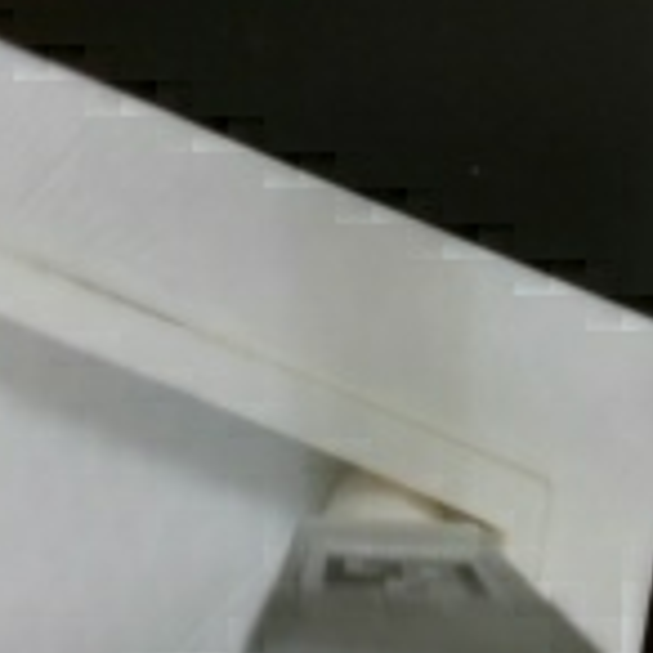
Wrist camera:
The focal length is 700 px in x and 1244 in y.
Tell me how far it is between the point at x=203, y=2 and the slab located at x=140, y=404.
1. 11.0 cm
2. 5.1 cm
2

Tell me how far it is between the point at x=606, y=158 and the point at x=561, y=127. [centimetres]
1.1 cm

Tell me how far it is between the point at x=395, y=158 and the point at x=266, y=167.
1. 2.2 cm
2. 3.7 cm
2

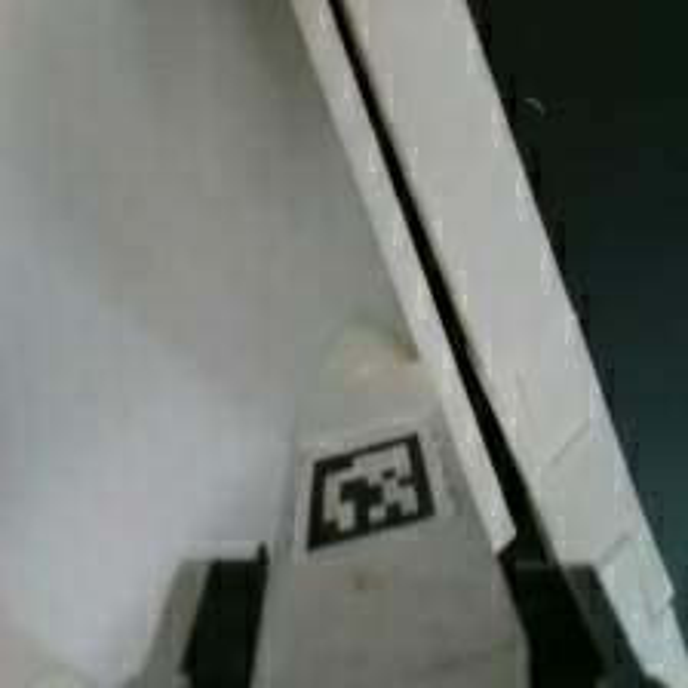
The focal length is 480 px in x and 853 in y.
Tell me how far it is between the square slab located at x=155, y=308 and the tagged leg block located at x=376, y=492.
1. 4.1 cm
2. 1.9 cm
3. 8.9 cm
3

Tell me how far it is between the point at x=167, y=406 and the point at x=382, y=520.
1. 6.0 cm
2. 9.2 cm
2

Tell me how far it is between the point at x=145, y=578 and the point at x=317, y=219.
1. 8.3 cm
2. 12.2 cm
1

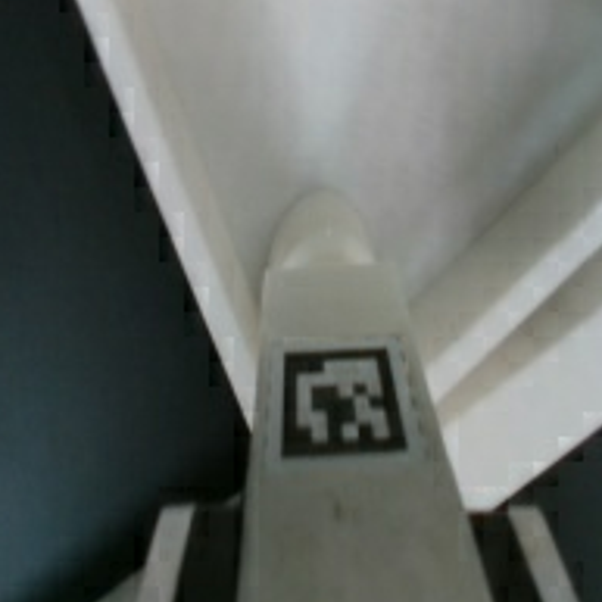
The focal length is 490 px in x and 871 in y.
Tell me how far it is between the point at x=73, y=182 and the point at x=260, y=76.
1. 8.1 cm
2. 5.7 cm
2

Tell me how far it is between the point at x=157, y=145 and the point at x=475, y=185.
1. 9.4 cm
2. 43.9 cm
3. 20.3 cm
1

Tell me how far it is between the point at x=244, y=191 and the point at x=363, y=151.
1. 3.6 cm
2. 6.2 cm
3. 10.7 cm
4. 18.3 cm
1

